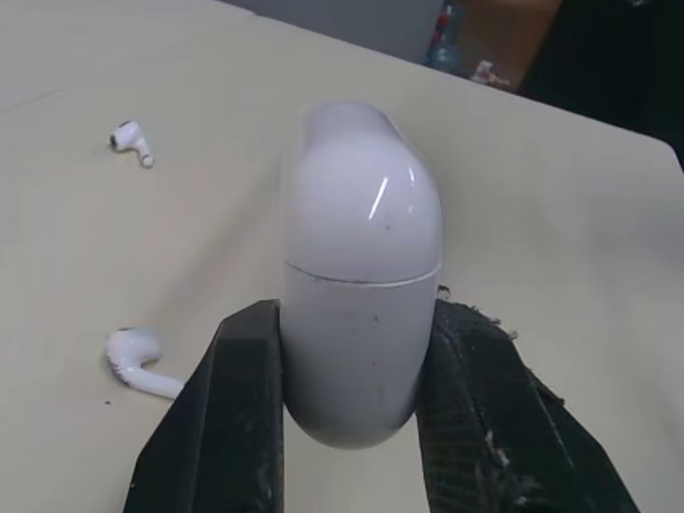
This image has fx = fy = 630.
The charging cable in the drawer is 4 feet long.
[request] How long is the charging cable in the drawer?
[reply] The charging cable in the drawer is 4 feet long.
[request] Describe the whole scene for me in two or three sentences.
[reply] My dark gripper jaws are holding a smooth, rounded white case with a seam across it, over a pale tabletop. Two white wireless earbuds lie on the table to the left. Beyond the table's far edge there is a grey surface, what looks like a clear bottle, and a dark area.
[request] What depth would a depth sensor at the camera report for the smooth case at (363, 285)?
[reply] 7.2 centimeters
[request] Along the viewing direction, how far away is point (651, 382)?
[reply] 25.8 centimeters
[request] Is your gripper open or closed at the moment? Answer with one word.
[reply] Closed
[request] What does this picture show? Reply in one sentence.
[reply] A gripper with dark jaws is holding a glossy white earbud case above a pale table, with two white earbuds lying on the table.
